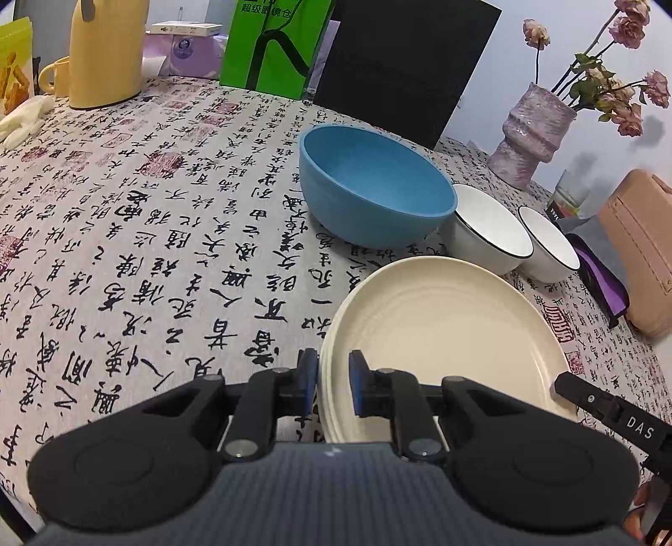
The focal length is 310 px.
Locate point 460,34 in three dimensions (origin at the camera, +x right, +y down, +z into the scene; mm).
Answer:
(224, -436, 396)

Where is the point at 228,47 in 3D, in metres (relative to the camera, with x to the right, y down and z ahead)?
(-0.206, -0.451, 0.461)

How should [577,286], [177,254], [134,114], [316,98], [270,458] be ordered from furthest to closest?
[316,98] > [577,286] > [134,114] > [177,254] > [270,458]

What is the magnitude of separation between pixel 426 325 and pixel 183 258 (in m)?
0.189

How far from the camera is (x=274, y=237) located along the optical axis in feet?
0.879

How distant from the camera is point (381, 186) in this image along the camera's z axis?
33.6cm

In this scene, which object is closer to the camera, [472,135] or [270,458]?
[270,458]

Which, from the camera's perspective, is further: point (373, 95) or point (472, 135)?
point (472, 135)

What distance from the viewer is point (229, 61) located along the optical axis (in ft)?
1.583

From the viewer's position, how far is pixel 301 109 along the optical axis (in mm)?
503

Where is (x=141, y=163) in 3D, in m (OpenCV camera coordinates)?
(-0.215, -0.130, 0.285)

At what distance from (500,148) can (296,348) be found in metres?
0.672

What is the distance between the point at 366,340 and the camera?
18.8cm

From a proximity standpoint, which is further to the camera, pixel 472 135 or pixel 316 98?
pixel 472 135

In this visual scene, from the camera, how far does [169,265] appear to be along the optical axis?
215 millimetres

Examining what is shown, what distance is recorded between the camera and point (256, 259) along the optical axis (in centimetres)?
24.6

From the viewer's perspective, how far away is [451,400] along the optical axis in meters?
0.085

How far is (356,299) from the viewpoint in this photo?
18.8cm

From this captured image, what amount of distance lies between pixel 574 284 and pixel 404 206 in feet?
1.163

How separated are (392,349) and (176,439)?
0.155m

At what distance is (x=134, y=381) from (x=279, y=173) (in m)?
0.266

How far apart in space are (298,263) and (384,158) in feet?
0.538

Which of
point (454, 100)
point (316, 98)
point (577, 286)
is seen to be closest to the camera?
point (577, 286)
